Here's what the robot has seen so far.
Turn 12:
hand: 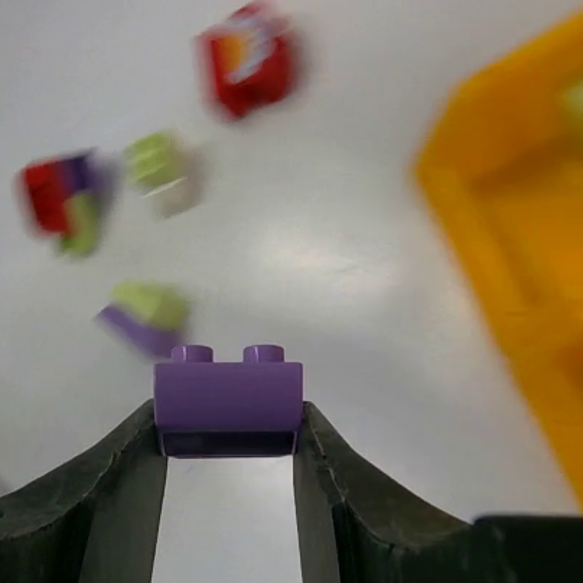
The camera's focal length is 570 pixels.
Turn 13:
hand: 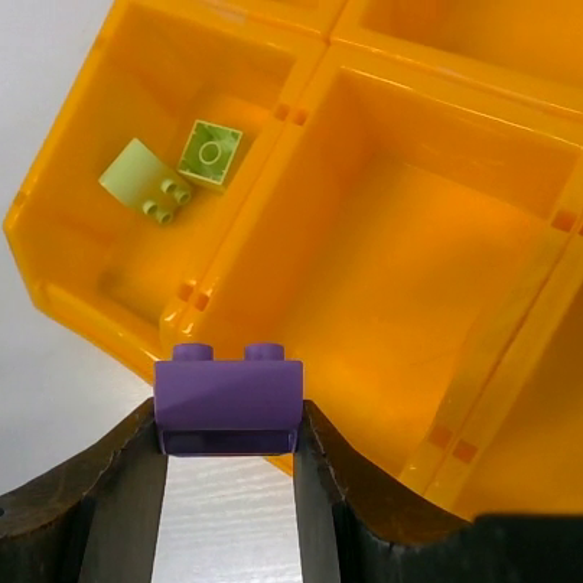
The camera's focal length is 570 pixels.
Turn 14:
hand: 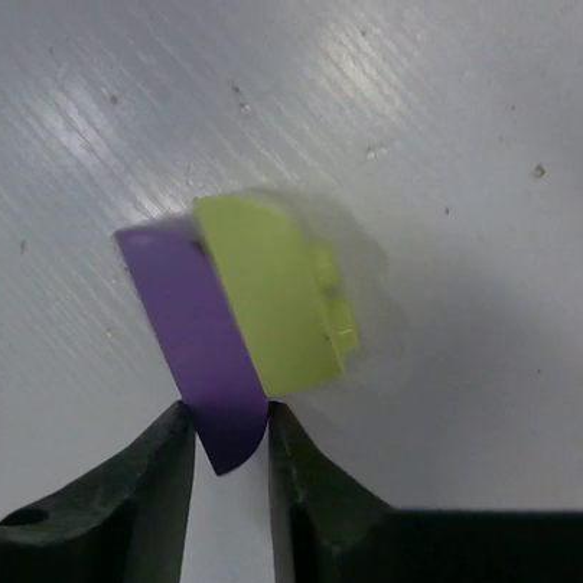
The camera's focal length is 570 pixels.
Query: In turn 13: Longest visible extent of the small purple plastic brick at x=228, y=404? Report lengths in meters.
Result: 0.03 meters
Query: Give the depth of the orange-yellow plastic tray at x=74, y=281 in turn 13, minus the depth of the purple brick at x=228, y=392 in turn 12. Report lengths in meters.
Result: 0.21 meters
